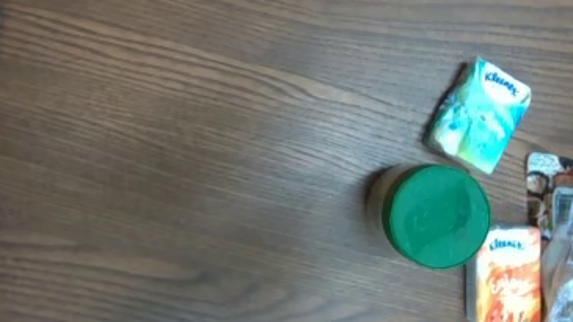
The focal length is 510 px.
Operator: Please determine whether the point at (236,272) is closer to the camera than the point at (438,231).
Robot: nope
Operator: The point at (193,58) is how far from the camera?
Robot: around 39.1 centimeters
Operator: The point at (222,101) — depth?
Robot: around 39.1 centimeters
Operator: Is the point at (369,51) in excess of 91 centimeters from the lens?
Robot: nope
Operator: Does the point at (193,321) lie beyond 30 centimeters of the camera?
Robot: yep
